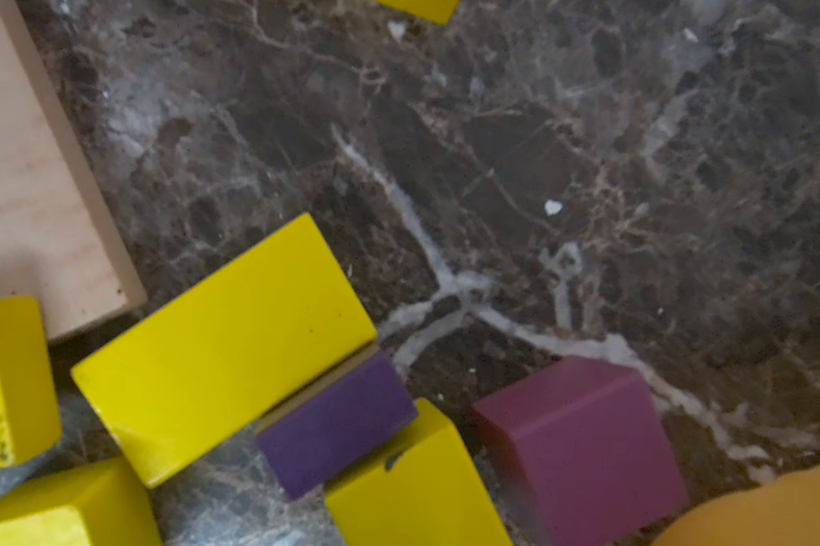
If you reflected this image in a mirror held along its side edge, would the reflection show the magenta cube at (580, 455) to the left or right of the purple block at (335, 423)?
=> Left
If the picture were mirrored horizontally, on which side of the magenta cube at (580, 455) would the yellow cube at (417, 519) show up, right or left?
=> Right
